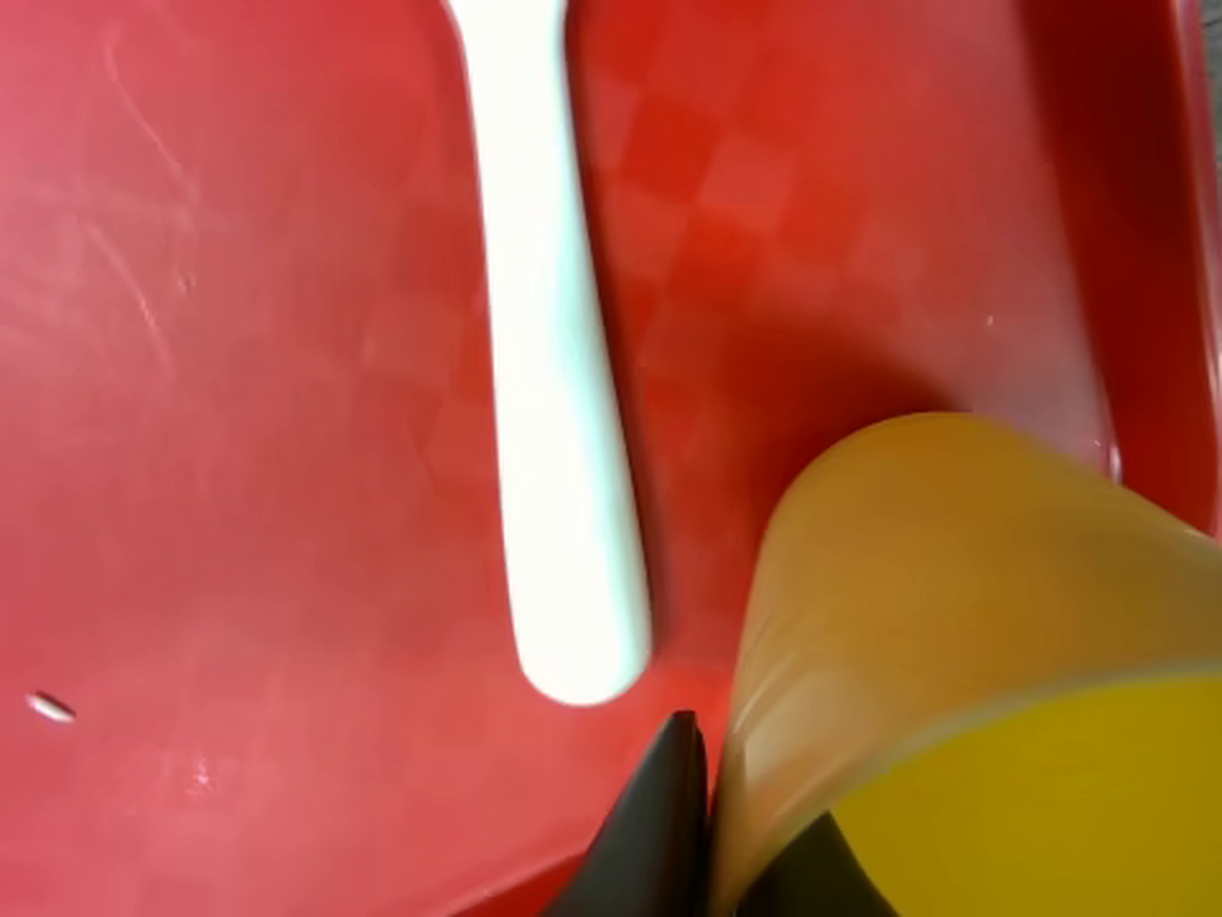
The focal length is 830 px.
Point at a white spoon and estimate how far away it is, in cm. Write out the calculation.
Position in the image: (579, 587)
Opposite edges: (493, 355), (604, 343)
Size in pixels = sqrt((604 - 493)**2 + (355 - 343)**2) = 112 px
Physical size ~ 1.6 cm
Distance from the camera = focal length * physical size / size in pixels = 830 * 1.6 / 112 = 11.9 cm
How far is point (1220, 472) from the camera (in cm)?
14.9
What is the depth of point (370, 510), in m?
0.13
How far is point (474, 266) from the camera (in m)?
0.12
